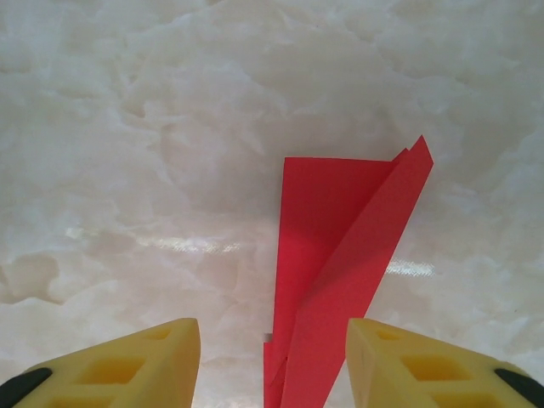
Determine the axial distance between the fingertips and the red paper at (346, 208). Don't use digits. Ten centimetres.
aligned with the red paper within 2 centimetres? Write 1 for yes and 0 for no. 0
